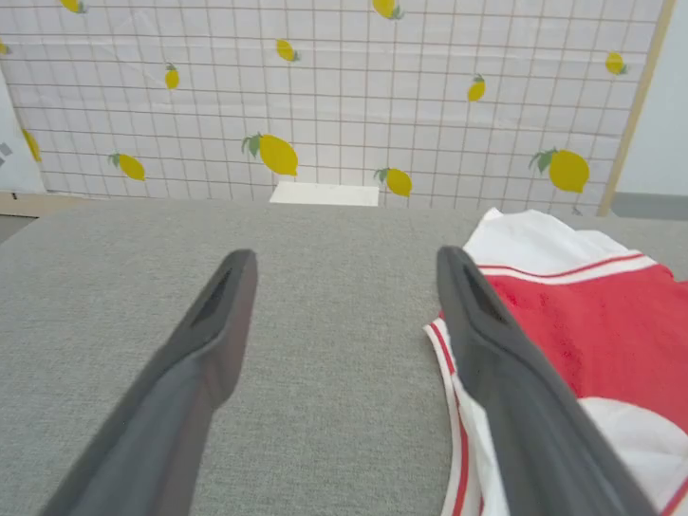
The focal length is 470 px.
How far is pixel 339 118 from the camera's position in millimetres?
893

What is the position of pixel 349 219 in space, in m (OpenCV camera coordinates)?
(0.006, -0.038, 0.442)

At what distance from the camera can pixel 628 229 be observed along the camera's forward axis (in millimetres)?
435

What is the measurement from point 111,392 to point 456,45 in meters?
0.777

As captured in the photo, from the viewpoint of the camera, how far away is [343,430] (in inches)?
9.80

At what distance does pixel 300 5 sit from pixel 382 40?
0.518 feet

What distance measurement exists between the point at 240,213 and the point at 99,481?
0.406 m

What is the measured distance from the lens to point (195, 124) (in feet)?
3.048

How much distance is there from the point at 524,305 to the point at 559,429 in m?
0.274

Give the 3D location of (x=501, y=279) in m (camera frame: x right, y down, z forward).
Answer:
(0.112, 0.015, 0.333)

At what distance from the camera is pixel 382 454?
9.38 inches

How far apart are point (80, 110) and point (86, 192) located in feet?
0.656

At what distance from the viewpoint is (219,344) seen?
0.266 feet

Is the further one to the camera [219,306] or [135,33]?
[135,33]

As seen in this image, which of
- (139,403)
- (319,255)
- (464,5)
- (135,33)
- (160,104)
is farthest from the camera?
(160,104)

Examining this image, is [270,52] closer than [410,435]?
No

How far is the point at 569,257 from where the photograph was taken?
358mm

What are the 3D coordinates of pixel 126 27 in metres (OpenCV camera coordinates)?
(-0.410, -0.437, 0.825)

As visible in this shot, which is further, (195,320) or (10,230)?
(10,230)

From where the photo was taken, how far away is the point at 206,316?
87 millimetres

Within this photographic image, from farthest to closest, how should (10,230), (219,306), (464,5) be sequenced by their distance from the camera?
(10,230)
(464,5)
(219,306)

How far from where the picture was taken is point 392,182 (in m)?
0.963

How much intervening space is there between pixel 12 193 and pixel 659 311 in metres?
1.295
